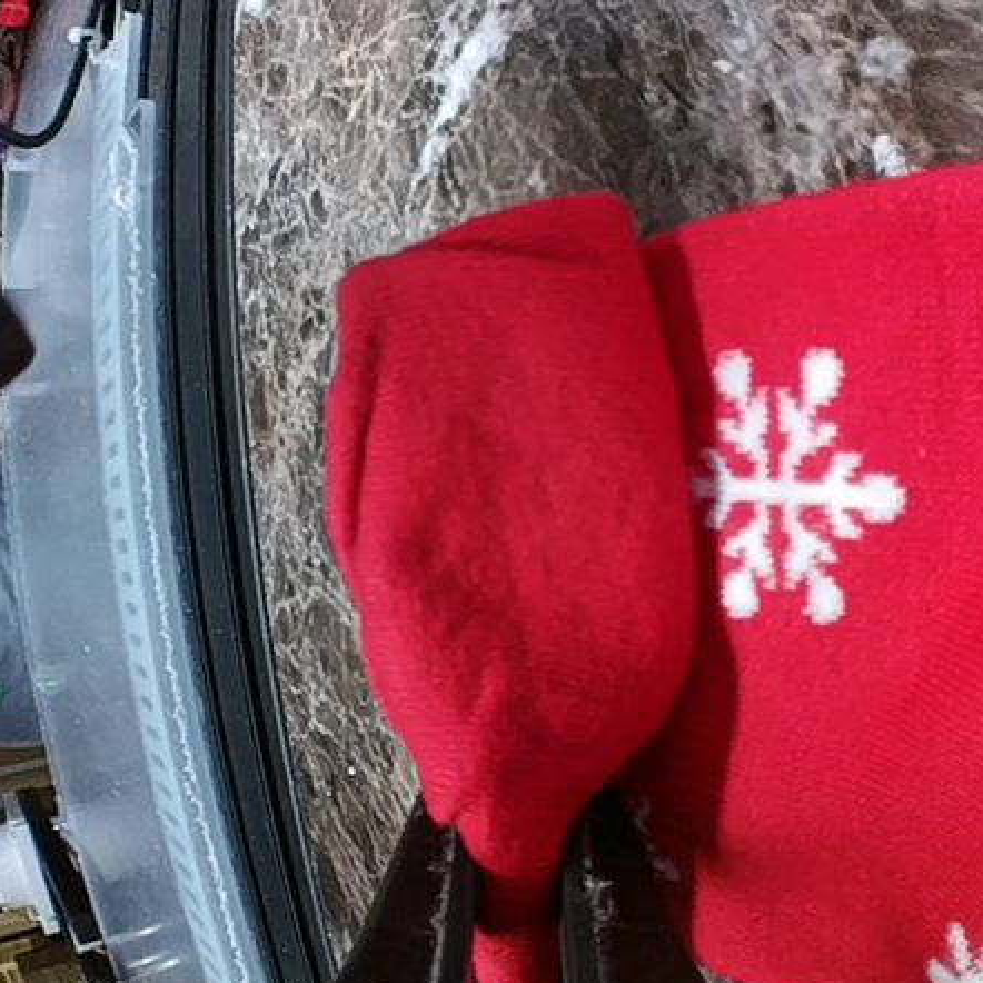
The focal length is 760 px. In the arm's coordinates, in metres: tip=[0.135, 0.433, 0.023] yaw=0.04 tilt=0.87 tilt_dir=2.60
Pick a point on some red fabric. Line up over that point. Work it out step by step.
Red fabric: at (935, 795)
Where the gripper would land: (613, 758)
Offset right in the image ≈ 0.042 m
Offset up in the image ≈ 0.012 m, ignoring height (the point only appears below the landing spot because of the viewpoint)
Image right, in the arm's axes = (cos(yaw), sin(yaw)) = (cos(0.04), sin(0.04)) = (0.999, 0.040)
Image up, in the arm's axes = (-sin(yaw), cos(yaw)) = (-0.040, 0.999)
Move = offset right × image right + offset up × image up = 0.042 × (0.999, 0.040) + 0.012 × (-0.040, 0.999) = (0.041, 0.014) m
Goal = tip + move = (0.135, 0.433) + (0.041, 0.014) = (0.176, 0.447) m
Length of the move = √(0.041² + 0.014²) = 0.043 m
Lined up already (within 0.02 m)? 0.043 ≥ 0.02, so no
